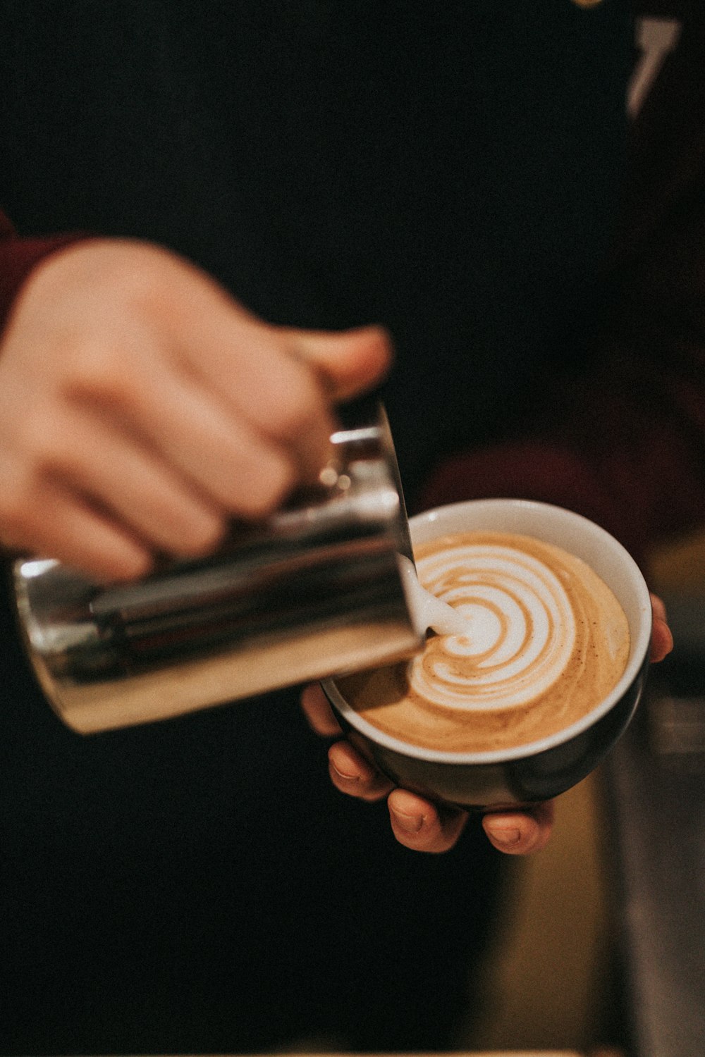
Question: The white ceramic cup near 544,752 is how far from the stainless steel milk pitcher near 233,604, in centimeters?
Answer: about 10.6 cm

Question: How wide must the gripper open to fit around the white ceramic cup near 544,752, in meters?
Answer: about 0.101 m

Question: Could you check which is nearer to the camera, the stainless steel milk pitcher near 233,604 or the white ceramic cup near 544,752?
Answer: the stainless steel milk pitcher

